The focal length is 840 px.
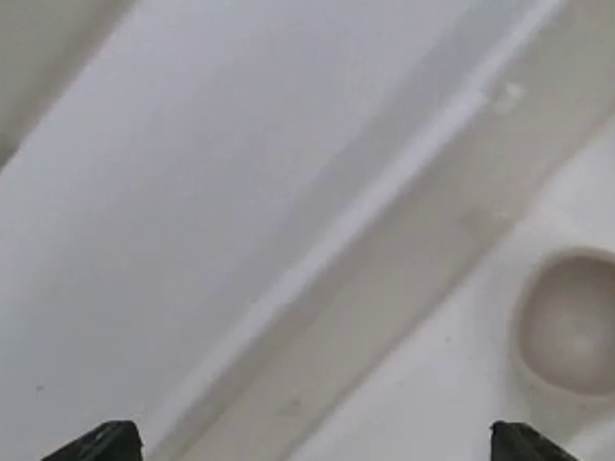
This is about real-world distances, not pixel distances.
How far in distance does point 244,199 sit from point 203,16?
0.08 meters

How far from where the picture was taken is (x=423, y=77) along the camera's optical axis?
0.32 m

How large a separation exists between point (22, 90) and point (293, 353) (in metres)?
0.20

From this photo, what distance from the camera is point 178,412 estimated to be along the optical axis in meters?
0.23

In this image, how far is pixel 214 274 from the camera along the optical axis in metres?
0.34

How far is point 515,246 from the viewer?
288mm

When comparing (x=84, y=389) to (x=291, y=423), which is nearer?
(x=291, y=423)

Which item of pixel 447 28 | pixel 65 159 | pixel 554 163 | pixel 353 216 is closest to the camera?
pixel 353 216

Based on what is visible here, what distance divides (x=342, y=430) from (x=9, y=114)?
20.3 centimetres

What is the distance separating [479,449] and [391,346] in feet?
0.15

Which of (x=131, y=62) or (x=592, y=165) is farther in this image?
(x=131, y=62)

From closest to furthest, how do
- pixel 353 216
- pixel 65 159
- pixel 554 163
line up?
pixel 353 216 → pixel 554 163 → pixel 65 159

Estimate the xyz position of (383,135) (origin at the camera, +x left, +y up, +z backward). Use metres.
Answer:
(-0.029, 0.035, -0.319)

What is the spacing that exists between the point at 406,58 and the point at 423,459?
0.15 m

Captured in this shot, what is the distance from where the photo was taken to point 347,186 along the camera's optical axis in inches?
12.62

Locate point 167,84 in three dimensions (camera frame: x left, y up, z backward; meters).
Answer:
(0.058, 0.060, -0.362)

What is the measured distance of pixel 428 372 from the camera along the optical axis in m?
0.29

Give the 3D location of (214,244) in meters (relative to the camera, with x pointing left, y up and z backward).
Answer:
(0.037, -0.006, -0.338)

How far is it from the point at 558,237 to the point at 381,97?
8.7cm

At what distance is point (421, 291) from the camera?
0.909 ft

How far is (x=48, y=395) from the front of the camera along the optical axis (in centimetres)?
35.4

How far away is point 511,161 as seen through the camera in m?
0.25

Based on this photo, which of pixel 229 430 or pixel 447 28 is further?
pixel 447 28
